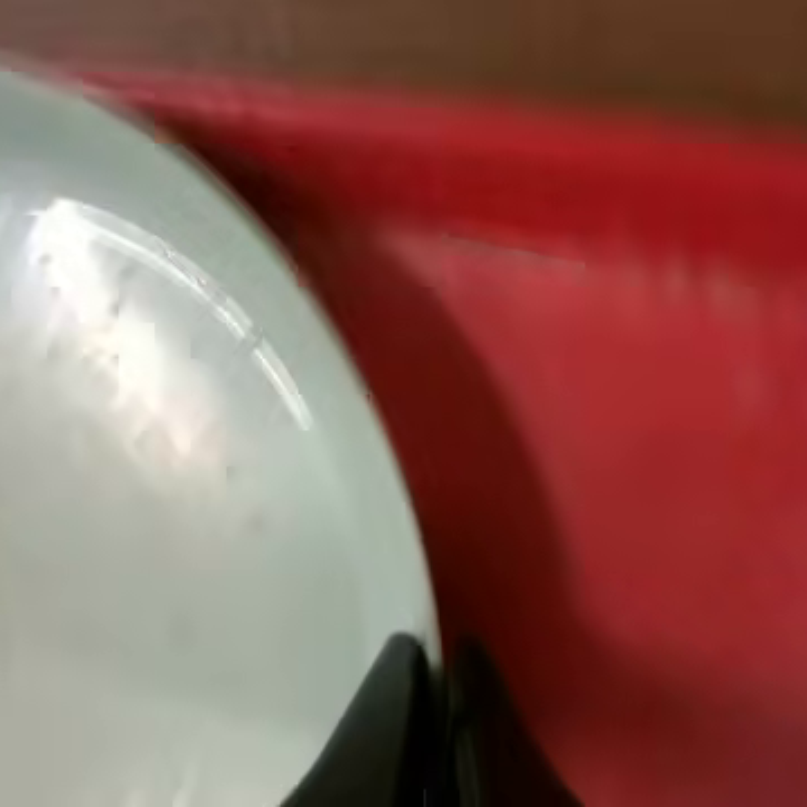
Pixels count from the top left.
The TCP, moving up or down in the tool frame to center on the red tray seen at column 801, row 449, needs to go 0.025 m up.
The distance from the camera to the red tray seen at column 801, row 449 is 0.097 m.
In this image, the red tray seen at column 801, row 449 sits on the gripper's right.
